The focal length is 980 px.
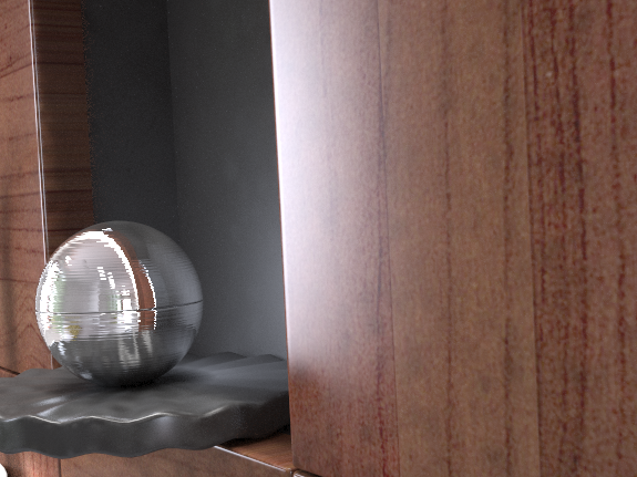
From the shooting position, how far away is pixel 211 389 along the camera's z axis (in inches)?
22.6

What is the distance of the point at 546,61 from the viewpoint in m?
0.34

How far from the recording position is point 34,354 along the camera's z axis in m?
0.76

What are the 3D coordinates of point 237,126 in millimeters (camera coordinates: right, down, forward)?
(-59, -82, 718)

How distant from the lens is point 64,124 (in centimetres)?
74

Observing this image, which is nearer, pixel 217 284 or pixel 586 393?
pixel 586 393

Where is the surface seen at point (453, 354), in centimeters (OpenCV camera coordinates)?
(5, 4, 38)

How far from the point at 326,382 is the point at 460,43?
17 cm

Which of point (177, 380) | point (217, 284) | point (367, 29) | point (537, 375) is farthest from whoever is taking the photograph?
point (217, 284)

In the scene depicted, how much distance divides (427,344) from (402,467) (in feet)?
0.18

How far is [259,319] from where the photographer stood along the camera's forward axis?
27.9 inches

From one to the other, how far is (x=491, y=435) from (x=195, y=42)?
48 centimetres

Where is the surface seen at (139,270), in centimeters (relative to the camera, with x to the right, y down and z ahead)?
(-10, 2, 56)

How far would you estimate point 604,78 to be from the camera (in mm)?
318

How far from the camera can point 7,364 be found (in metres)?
0.82

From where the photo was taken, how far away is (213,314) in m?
0.76

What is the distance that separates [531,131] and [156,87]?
1.64 feet

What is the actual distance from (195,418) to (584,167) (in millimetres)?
267

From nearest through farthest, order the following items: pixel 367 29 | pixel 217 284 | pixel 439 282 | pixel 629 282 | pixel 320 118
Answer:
1. pixel 629 282
2. pixel 439 282
3. pixel 367 29
4. pixel 320 118
5. pixel 217 284

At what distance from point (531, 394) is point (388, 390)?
8 centimetres

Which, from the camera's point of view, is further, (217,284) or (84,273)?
(217,284)

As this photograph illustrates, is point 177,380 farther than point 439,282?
Yes

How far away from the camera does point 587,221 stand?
0.33m
